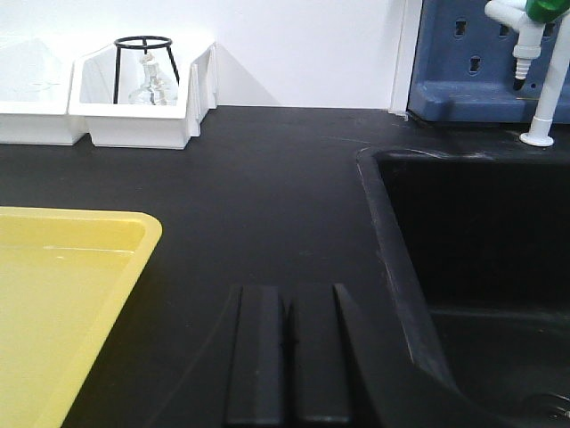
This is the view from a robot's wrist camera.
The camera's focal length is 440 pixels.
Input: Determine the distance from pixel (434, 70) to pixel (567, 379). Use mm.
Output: 491
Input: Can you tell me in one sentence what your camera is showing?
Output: I see a black bench top with a yellow tray on the left, a black sink on the right, and white bins and a blue panel along the back.
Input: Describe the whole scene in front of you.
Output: I'm looking over a black work surface that looks like a lab bench, with my dark gripper at the bottom of the view. A yellow tray sits on the left and a black sink is set into the bench on the right. At the back are white bins, one holding a black ring stand and a clear glass item, along with a blue panel and a white tap with a green part.
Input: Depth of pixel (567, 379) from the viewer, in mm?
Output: 588
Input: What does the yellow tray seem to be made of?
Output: Probably plastic.
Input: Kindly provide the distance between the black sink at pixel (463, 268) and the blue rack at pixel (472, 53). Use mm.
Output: 345
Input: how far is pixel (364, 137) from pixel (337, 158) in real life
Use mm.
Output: 93
